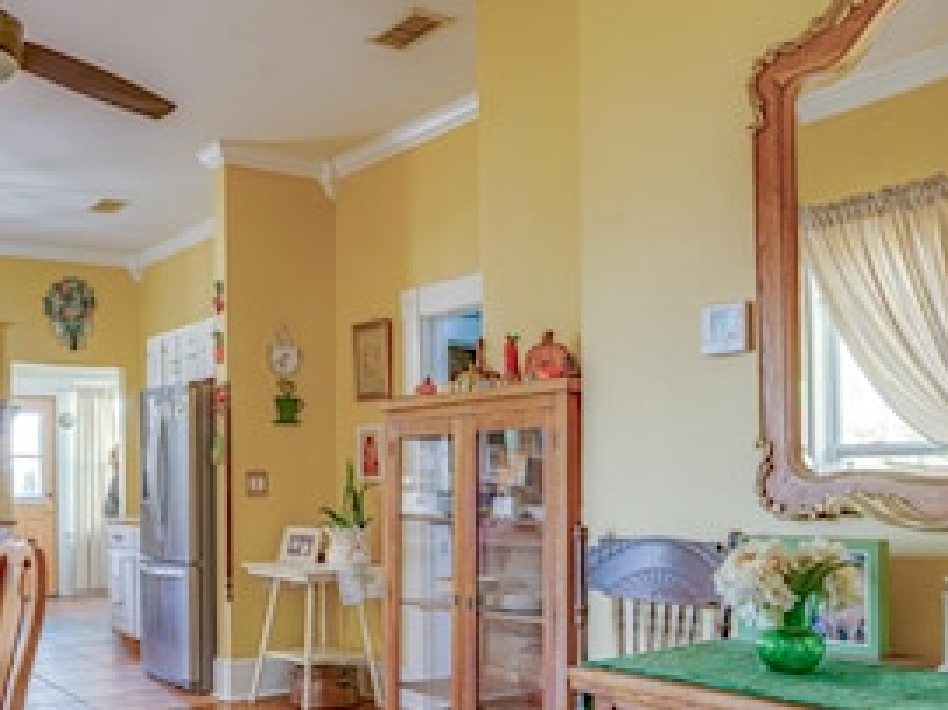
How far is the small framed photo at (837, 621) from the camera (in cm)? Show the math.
Edges: (731, 616), (887, 616)
Physical size ≈ 31.7 cm
Size in pixels = 887 - 731 = 156 px
Focal length ≈ 1040 px
Distance from the camera = focal length · physical size / size in pixels = 1040 · 31.7 / 156 = 211.3 cm
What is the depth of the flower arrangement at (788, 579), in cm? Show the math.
Edges: (715, 583), (861, 575)
Physical size ≈ 27.2 cm
Size in pixels = √((861 - 715)² + (583 - 575)²) = 146 px
Distance from the camera = focal length · physical size / size in pixels = 1040 · 27.2 / 146 = 193.8 cm
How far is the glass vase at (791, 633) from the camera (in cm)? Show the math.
Edges: (797, 600), (797, 675)
Physical size ≈ 14.2 cm
Size in pixels = 675 - 600 = 75 px
Distance from the camera = focal length · physical size / size in pixels = 1040 · 14.2 / 75 = 196.9 cm
